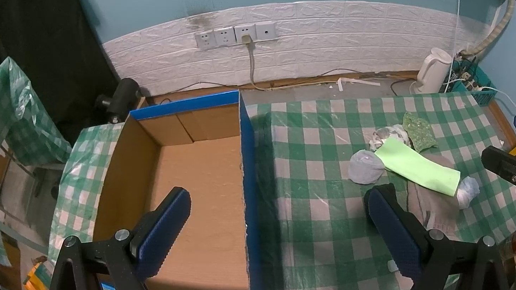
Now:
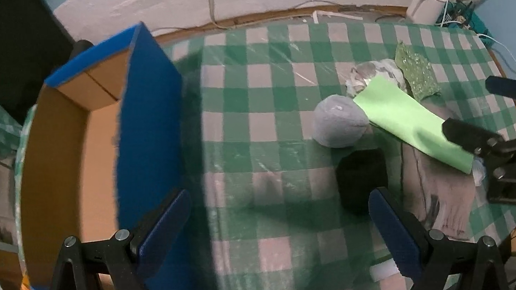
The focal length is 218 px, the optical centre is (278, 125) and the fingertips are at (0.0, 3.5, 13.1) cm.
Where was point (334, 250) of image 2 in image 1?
[363, 251]
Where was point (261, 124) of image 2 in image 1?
[314, 168]
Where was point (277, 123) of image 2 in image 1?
[324, 168]
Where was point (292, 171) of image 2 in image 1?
[335, 199]
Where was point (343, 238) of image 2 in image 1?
[369, 243]
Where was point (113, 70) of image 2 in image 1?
[201, 119]
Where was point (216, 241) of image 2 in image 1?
[285, 242]
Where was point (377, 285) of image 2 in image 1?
[393, 275]
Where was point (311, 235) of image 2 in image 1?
[348, 241]
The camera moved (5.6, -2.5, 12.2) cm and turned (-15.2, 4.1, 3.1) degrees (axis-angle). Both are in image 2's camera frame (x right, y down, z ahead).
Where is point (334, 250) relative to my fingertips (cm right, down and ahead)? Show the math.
In image 1: (363, 251)
Lens distortion: too large to triangulate
Depth by eye: about 19.3 cm
Right of the camera: about 5.8 cm
Down from the camera: about 12.9 cm
From the fingertips = (right, down, depth) - fingertips = (5.8, 12.9, 19.3) - (0.0, 3.5, 13.1) = (5.8, 9.4, 6.2) cm
Would the fingertips close on that exact spot? no
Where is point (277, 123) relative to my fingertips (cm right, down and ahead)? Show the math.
In image 1: (324, 168)
Lens distortion: too large to triangulate
Depth by eye: about 24.9 cm
Right of the camera = (x - centre x) * depth / focal length = (277 - 278) * 24.9 / 218 = -0.1 cm
Down from the camera = (y - centre y) * depth / focal length = (123 - 125) * 24.9 / 218 = -0.2 cm
From the fingertips = (right, down, depth) - fingertips = (-0.1, -0.2, 24.9) - (0.0, 3.5, 13.1) = (-0.1, -3.7, 11.8) cm
Would the fingertips close on that exact spot? no
